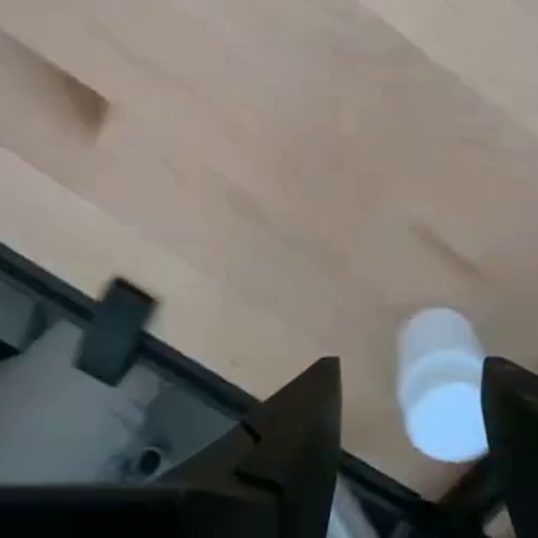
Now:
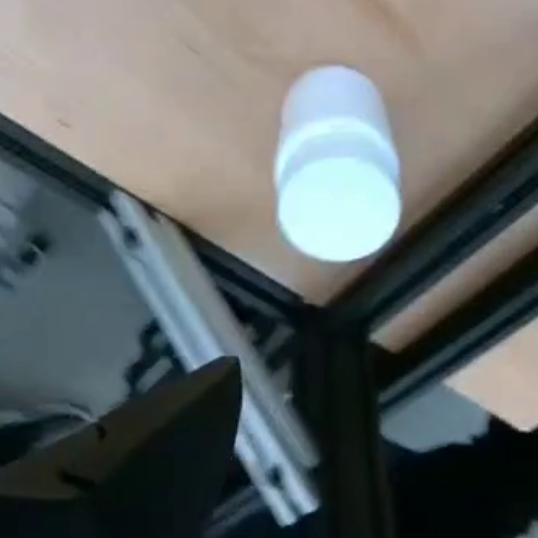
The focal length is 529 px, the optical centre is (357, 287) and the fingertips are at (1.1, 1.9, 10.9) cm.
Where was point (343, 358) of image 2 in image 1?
out of view
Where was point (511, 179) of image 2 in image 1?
out of view
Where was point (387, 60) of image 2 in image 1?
[474, 299]
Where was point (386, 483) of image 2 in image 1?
out of view
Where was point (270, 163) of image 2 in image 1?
[394, 388]
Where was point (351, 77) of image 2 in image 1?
[448, 315]
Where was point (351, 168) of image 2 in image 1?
[459, 391]
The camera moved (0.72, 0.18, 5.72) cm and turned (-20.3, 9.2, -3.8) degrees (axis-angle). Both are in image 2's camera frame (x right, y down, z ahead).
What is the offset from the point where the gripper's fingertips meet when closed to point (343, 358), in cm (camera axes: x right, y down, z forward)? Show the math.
Same point in image 1: out of view, so can't triangulate
Depth by eye ≈ 24.4 cm
Right of the camera = (x - centre x) * depth / focal length = (343 - 357) * 24.4 / 529 = -0.6 cm
Down from the camera = (y - centre y) * depth / focal length = (358 - 287) * 24.4 / 529 = 3.3 cm
Offset = (right, down, depth) - fingertips = (-0.6, 3.3, 24.4) - (1.1, 1.9, 10.9) = (-1.7, 1.4, 13.5) cm
If I closed now, would that point be between the fingertips? no
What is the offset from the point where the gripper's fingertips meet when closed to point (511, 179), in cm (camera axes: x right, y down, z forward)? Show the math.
Same point in image 1: out of view, so can't triangulate
Depth by eye ≈ 21.8 cm
Right of the camera = (x - centre x) * depth / focal length = (511 - 357) * 21.8 / 529 = 6.3 cm
Down from the camera = (y - centre y) * depth / focal length = (179 - 287) * 21.8 / 529 = -4.5 cm
Offset = (right, down, depth) - fingertips = (6.3, -4.5, 21.8) - (1.1, 1.9, 10.9) = (5.2, -6.4, 10.9) cm
If I closed now, would that point be between the fingertips? no
